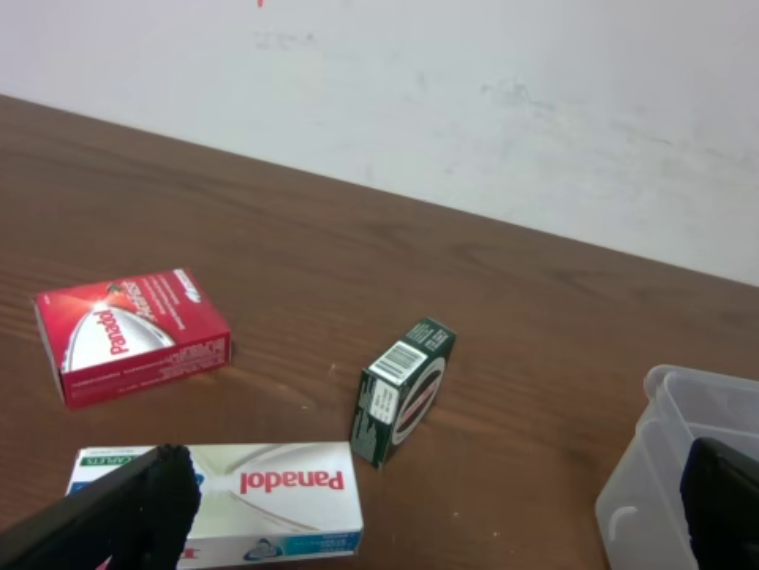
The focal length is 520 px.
to point at the white box at [282, 501] how must the gripper move in left right and up down
(in inches) Answer: 2.6 inches left and 4.5 inches down should do it.
Am I, at my fingertips, closer than 10 inches to the small green box at [400, 379]? (yes/no) Answer: yes
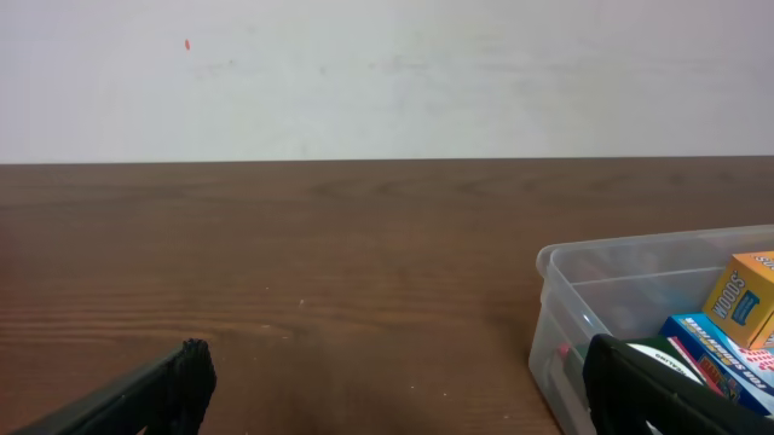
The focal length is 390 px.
to point at the blue box at [738, 367] how must the gripper move in left right and up down
(in inches) Answer: 9.2 inches right and 5.2 inches down should do it.
Am I, at my fingertips, closer than 20 inches to the yellow box at [740, 302]? (yes/no) Answer: yes
